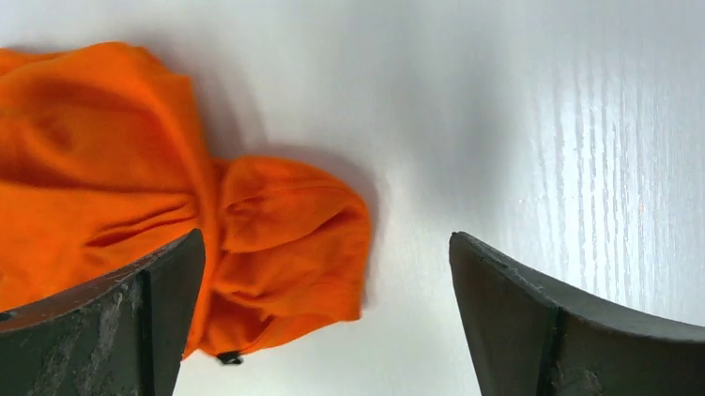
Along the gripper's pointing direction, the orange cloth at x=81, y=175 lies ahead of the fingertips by 0.06 m.
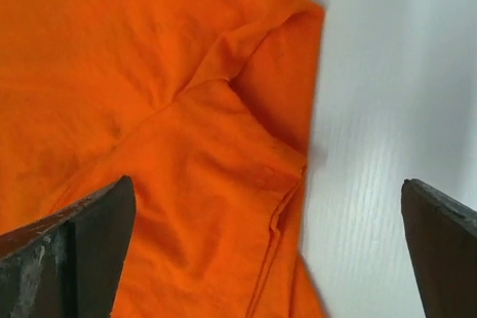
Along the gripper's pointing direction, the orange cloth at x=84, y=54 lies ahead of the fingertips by 0.14 m.
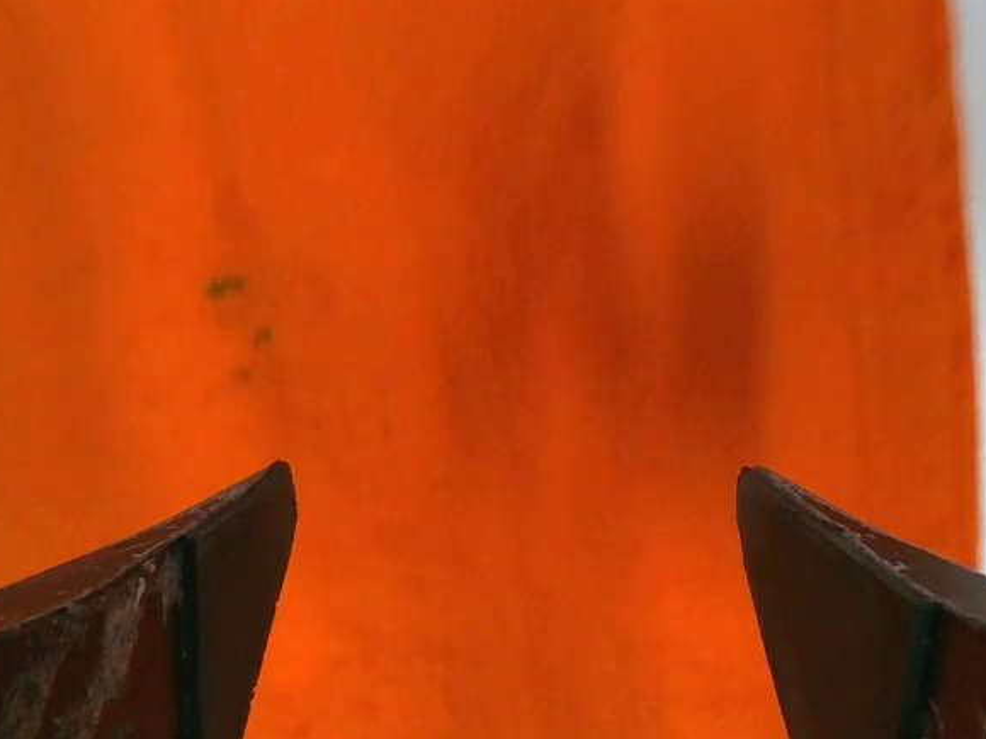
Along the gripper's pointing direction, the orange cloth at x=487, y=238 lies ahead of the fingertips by 0.09 m.
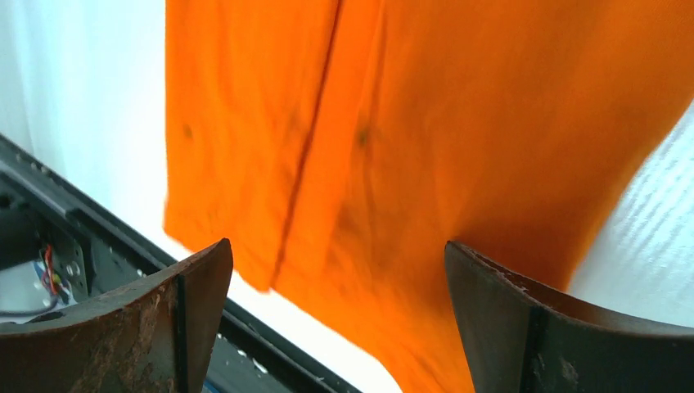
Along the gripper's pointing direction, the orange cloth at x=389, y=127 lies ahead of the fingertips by 0.04 m.
